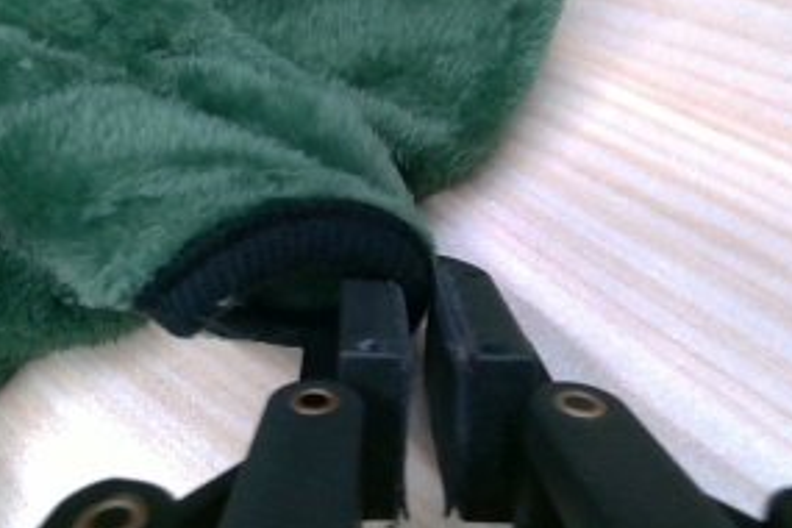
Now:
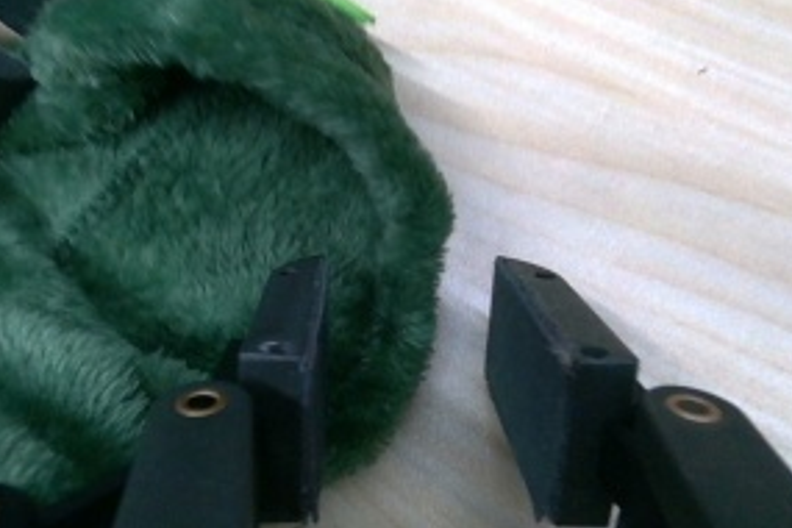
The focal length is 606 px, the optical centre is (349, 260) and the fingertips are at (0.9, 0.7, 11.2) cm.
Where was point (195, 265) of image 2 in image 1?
[320, 28]
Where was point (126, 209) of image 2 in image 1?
out of view
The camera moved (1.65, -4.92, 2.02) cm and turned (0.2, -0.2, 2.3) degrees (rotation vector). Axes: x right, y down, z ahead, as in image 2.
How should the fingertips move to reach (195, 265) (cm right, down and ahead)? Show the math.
In image 1: (320, 28)
Lens distortion: small
Corrected for the turn = (320, 28) rotated by (-0.2, 0.2, -2.3) degrees = (313, 32)
Shift in y = 32 - 265 = -233 px
Pixels from centre = 32 - 260 = -228 px
Depth = (focal length * move down - pixels from centre * move ahead) / shift = (606 * (-4.92) - (-228) * 2.02) / (-233) = (-2981.52 - (-460.56)) / (-233) = -2520.96 / (-233) = 10.8 cm
Right of the camera = (x - centre x) * depth / focal length = (195 - 349) * 10.8 / 606 = -2.7 cm
Down from the camera = (y - centre y) * depth / focal length = (265 - 260) * 10.8 / 606 = 0.1 cm
Offset = (right, down, depth) - fingertips = (-2.7, 0.1, 10.8) - (0.9, 0.7, 11.2) = (-3.6, -0.6, -0.4) cm
Would the fingertips close on that exact spot? maybe
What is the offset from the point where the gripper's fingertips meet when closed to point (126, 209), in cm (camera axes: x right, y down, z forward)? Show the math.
In image 1: out of view, so can't triangulate
Depth ~ 11.1 cm
Right of the camera = (x - centre x) * depth / focal length = (126 - 349) * 11.1 / 606 = -4.1 cm
Down from the camera = (y - centre y) * depth / focal length = (209 - 260) * 11.1 / 606 = -0.9 cm
Offset = (right, down, depth) - fingertips = (-4.1, -0.9, 11.1) - (0.9, 0.7, 11.2) = (-5.0, -1.6, -0.1) cm
Would the fingertips close on that exact spot? maybe
